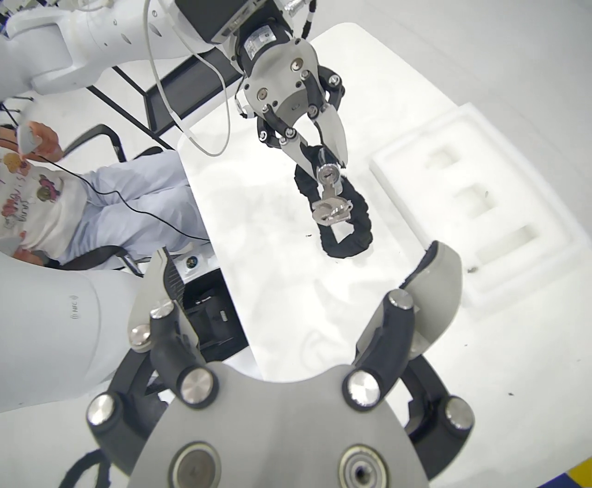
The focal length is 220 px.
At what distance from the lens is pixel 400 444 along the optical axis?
4.5 centimetres

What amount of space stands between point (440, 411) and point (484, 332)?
1.289 feet

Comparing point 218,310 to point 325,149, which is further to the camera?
point 218,310

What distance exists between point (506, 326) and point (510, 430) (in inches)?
6.06

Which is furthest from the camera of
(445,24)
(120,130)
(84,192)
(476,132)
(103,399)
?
(120,130)

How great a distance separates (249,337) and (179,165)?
640 millimetres

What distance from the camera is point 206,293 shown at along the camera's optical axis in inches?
33.26

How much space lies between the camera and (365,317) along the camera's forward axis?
15.34 inches

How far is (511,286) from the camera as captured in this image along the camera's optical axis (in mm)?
309

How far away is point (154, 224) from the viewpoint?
71.4cm

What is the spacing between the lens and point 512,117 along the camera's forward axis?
923mm

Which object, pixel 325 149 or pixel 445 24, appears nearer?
pixel 325 149

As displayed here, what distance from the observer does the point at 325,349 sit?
15.62 inches

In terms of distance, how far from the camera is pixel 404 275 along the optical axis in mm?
388

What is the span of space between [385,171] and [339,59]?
14.33 inches

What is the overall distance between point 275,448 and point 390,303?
56 mm

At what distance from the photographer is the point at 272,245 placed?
18.83 inches

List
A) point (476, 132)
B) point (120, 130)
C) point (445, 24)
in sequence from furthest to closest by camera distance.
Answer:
point (120, 130), point (445, 24), point (476, 132)

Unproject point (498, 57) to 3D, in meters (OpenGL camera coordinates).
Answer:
(1.083, 0.920, -1.002)

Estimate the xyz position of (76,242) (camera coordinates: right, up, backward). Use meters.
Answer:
(-0.703, -0.024, -0.689)

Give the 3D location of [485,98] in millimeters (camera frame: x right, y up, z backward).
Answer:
(951, 664, -979)

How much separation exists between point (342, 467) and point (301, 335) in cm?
39.9

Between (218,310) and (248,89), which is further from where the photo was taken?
(218,310)
